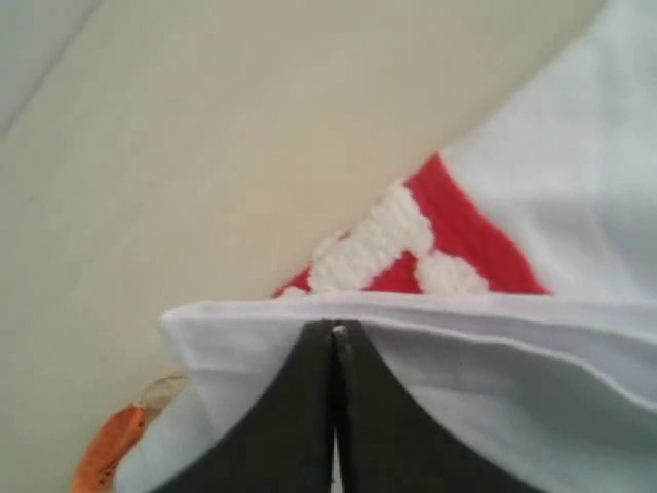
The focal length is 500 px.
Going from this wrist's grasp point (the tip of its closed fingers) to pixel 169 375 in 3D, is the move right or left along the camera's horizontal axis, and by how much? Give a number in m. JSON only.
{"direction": "left", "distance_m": 0.070}

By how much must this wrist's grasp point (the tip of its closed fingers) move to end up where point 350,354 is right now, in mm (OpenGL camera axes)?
(3, 7, 23)

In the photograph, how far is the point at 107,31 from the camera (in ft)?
0.82

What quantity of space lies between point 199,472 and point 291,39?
177mm

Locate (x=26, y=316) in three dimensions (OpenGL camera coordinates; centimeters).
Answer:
(-15.4, -4.8, -26.3)

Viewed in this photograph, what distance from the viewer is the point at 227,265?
0.21 meters

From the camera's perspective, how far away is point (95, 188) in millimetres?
247

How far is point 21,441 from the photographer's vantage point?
25.8 centimetres

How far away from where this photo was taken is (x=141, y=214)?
23.4 cm

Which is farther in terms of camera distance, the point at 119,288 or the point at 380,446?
the point at 119,288

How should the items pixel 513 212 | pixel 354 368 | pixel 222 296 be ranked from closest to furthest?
pixel 354 368
pixel 513 212
pixel 222 296

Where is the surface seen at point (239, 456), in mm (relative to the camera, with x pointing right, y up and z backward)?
(-11, -30, -66)

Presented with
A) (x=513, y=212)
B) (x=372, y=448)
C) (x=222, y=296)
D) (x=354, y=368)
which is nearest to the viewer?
(x=372, y=448)

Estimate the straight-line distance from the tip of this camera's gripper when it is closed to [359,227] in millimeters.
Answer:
72

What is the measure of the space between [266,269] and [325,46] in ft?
0.30

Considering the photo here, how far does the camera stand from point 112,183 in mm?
243

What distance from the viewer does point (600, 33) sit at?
157mm

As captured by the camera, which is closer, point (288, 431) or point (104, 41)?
point (288, 431)

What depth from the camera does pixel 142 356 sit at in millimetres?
228

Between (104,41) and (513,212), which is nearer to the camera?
(513,212)

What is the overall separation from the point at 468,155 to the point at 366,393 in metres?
0.11

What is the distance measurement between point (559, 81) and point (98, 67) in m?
0.21

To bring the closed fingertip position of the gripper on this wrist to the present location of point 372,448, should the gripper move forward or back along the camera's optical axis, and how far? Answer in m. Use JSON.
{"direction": "back", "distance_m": 0.052}

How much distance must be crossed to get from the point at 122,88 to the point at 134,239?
7.3 centimetres

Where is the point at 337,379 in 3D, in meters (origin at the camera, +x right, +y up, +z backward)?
(0.002, -0.030, -0.097)

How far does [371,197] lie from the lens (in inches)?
7.28

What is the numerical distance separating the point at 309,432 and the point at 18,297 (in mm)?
250
